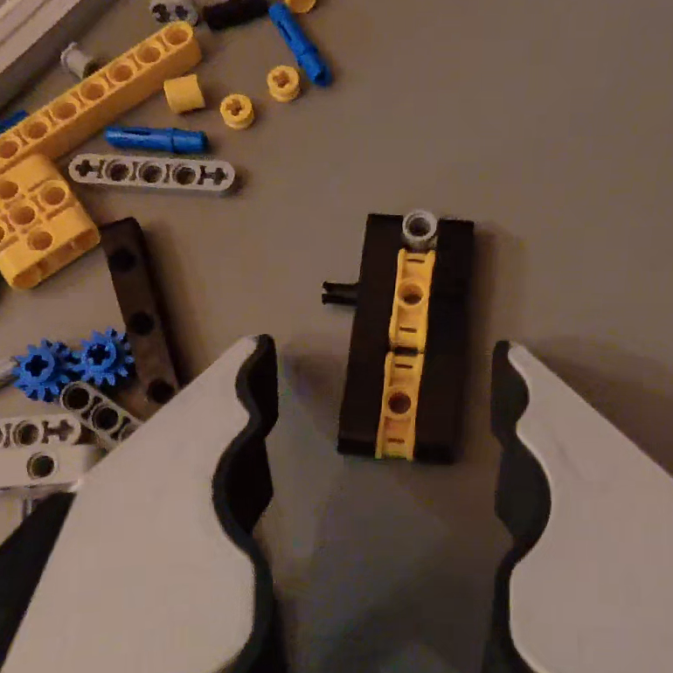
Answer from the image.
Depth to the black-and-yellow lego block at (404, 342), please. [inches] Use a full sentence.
The black-and-yellow lego block at (404, 342) lies at roughly 5.9 in from the camera.
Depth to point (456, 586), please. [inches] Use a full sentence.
Point (456, 586) lies at roughly 5.4 in from the camera.
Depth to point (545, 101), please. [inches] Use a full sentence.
Point (545, 101) lies at roughly 6.8 in from the camera.
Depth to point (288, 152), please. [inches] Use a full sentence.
Point (288, 152) lies at roughly 7.0 in from the camera.
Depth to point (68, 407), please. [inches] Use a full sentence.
Point (68, 407) lies at roughly 6.0 in from the camera.
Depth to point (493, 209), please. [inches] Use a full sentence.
Point (493, 209) lies at roughly 6.5 in from the camera.
